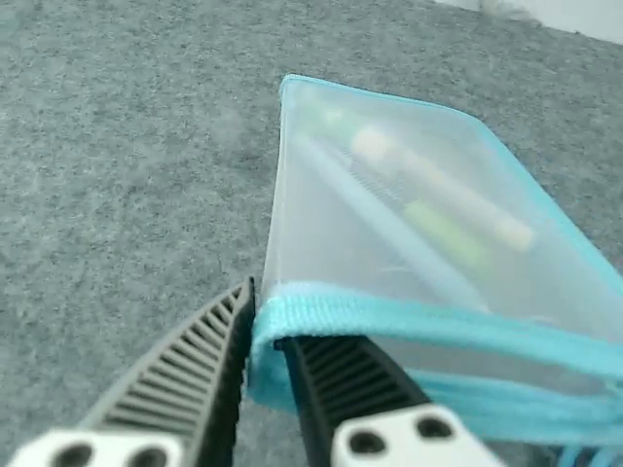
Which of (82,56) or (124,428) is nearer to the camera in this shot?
(124,428)

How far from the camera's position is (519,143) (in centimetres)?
29.7

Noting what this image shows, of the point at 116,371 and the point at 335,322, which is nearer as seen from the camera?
the point at 335,322

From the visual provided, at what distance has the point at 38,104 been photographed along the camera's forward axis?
10.11 inches

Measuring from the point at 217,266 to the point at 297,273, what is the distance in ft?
0.130

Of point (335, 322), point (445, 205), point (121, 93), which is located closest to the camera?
point (335, 322)

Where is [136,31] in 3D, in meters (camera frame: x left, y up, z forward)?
(0.120, 0.140, 0.305)

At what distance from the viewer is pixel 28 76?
0.269 metres

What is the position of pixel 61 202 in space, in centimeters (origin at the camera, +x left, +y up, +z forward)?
(12.4, 1.6, 22.1)

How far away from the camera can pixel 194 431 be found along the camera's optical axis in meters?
0.078

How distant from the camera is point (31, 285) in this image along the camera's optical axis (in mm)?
195

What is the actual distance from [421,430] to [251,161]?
198 millimetres

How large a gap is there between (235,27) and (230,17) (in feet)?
0.043

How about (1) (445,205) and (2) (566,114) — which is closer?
(1) (445,205)

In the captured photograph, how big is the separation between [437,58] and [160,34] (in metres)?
0.203

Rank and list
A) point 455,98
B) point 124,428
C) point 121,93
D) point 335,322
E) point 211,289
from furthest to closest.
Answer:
point 455,98 → point 121,93 → point 211,289 → point 335,322 → point 124,428

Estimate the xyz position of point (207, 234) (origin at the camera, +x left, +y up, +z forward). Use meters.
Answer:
(0.051, 0.000, 0.219)

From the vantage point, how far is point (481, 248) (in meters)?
0.216

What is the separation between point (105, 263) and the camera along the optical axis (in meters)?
0.204

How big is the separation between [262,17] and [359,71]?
8.7 centimetres

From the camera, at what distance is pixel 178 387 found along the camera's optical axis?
0.087m

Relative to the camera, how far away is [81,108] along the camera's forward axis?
258 mm

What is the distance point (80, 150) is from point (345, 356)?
210mm
